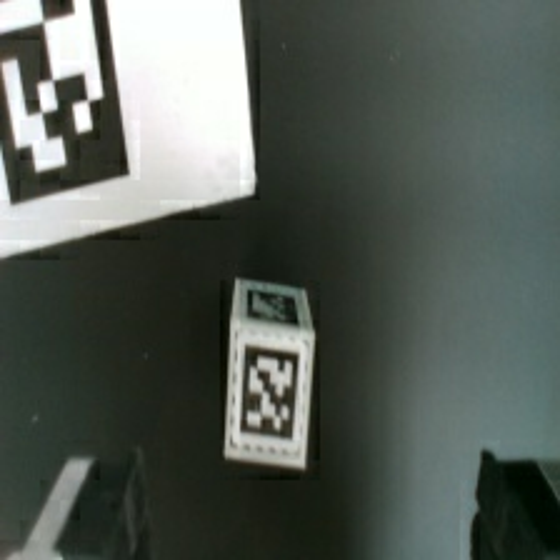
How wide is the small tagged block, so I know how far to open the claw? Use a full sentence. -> The small tagged block is roughly 0.030m across.
